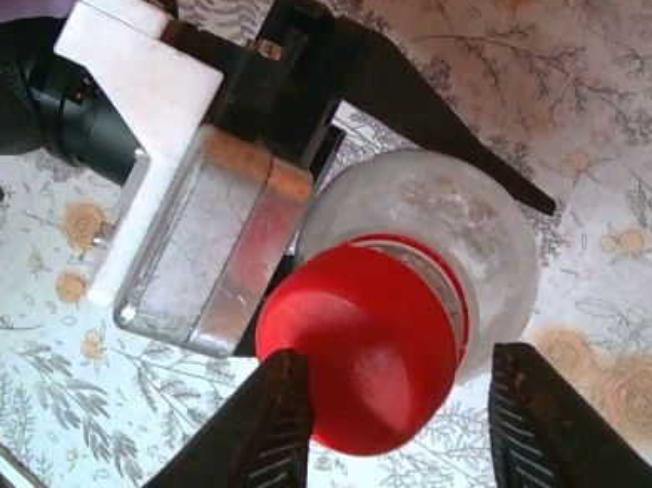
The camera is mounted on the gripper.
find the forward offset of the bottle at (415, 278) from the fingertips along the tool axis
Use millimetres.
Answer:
roughly 6 millimetres
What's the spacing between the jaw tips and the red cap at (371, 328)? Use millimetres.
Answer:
roughly 11 millimetres
